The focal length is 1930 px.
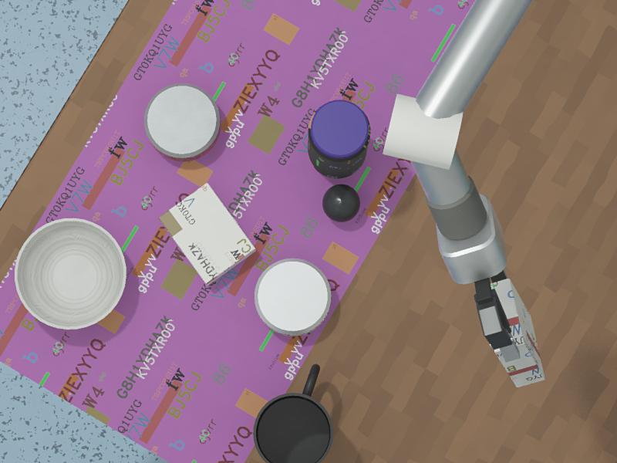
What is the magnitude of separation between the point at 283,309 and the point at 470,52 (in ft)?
1.887

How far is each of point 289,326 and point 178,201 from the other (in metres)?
0.195

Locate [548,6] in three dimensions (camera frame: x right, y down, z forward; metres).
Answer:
(0.275, -0.257, 2.209)

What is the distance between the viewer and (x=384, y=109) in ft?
7.200

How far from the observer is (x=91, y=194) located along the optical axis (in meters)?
2.182

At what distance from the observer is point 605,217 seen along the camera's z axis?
7.159 ft

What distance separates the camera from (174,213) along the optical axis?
7.063 ft

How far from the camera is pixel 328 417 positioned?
2057 mm

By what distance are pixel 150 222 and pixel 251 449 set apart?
27.9 cm

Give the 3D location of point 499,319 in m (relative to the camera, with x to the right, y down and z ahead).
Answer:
(0.170, 0.079, 1.721)

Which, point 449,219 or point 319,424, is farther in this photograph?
point 319,424

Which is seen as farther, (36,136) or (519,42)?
(36,136)

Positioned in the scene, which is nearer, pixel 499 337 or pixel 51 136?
pixel 499 337

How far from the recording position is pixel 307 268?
2.139 m

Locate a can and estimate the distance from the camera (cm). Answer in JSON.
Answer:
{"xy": [182, 122], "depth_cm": 215.7}

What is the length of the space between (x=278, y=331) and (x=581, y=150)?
0.402 metres

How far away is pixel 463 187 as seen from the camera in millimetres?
1700

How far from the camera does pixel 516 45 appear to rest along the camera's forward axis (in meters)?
2.204

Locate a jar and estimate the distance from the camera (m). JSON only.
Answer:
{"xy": [338, 139], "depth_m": 2.037}
